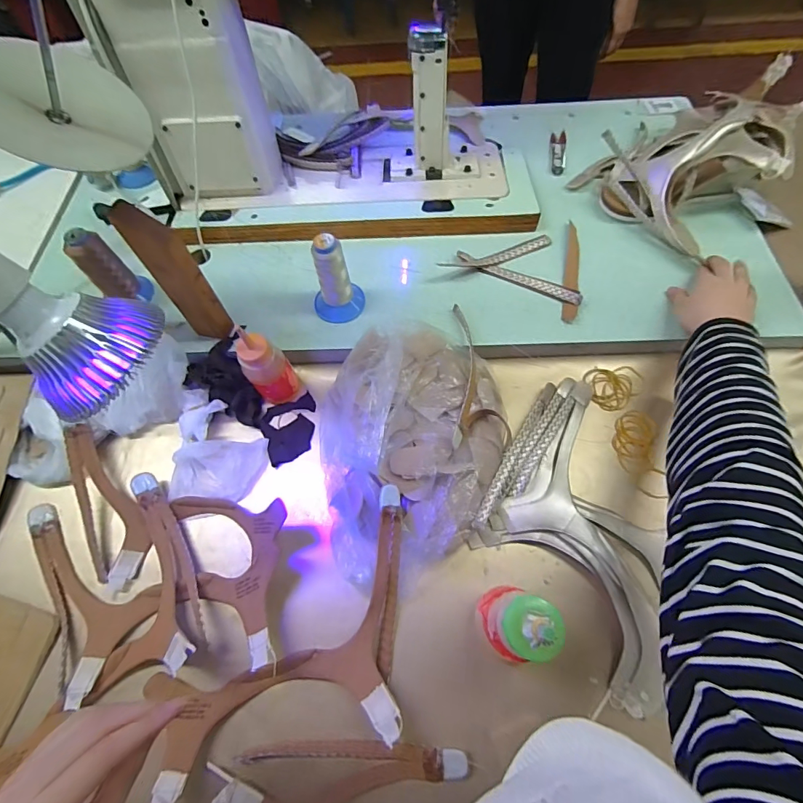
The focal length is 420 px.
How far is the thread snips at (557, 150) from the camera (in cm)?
70.7
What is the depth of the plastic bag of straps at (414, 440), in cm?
47.0
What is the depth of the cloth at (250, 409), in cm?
53.5
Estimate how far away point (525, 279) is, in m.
0.573
